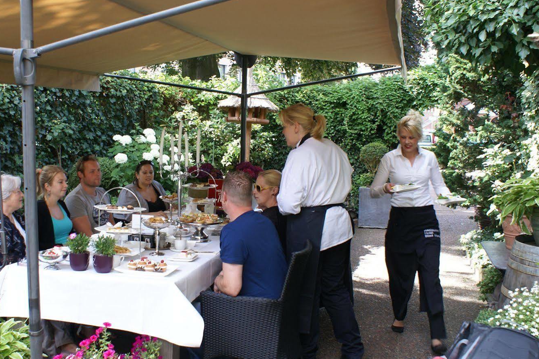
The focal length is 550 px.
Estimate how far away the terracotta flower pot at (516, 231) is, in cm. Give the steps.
Endpoints: (509, 215), (509, 249)
Physical size: about 28.0 cm
Apparent size = 249 - 215 = 34 px
Depth = focal length * physical size / apparent size = 550 * 28.0 / 34 = 452.9 cm
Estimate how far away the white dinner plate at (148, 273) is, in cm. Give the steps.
Endpoints: (113, 268), (175, 270)
Physical size: about 34.5 cm
Apparent size = sqrt((175 - 113)^2 + (270 - 268)^2) = 62 px
Depth = focal length * physical size / apparent size = 550 * 34.5 / 62 = 306.0 cm
